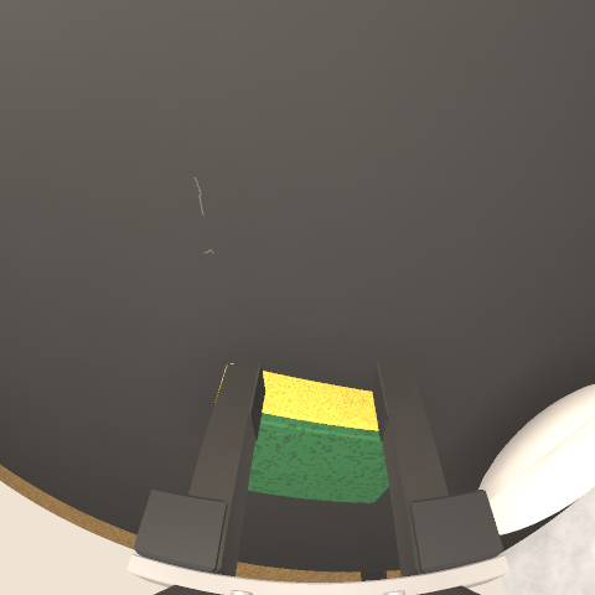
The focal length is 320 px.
the bowl @ <572, 456> forward distance from tips along the gripper's axis - 0.4 inches
lateral and vertical TCP move to the spot at <324, 8> - right by 0.1 inches, up by 5.7 inches
delta to the sponge @ <317, 443> (gripper frame) - left by 0.0 inches, down by 1.1 inches, back by 0.6 inches
forward gap from the fingertips along the gripper's axis to the spot at <233, 350> - 0.8 inches
horizontal and vertical end effector correction for the bowl @ <572, 456> - right by 9.7 inches, down by 5.7 inches
